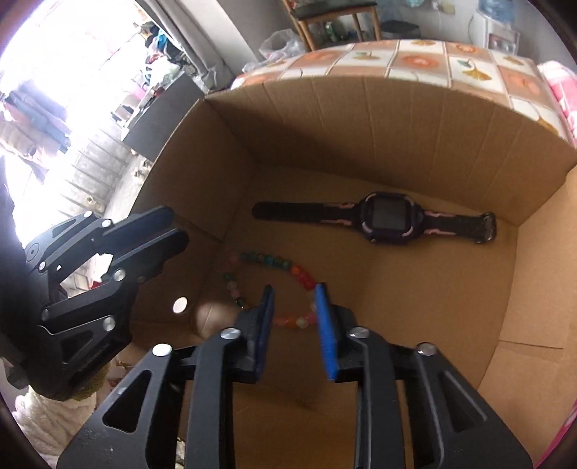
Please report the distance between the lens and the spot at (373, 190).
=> 6.9 inches
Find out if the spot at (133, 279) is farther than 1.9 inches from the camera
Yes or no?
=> yes
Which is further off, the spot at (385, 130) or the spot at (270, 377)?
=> the spot at (270, 377)
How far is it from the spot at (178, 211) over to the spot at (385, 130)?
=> 6.3 inches
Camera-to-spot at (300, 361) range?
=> 6.1 inches
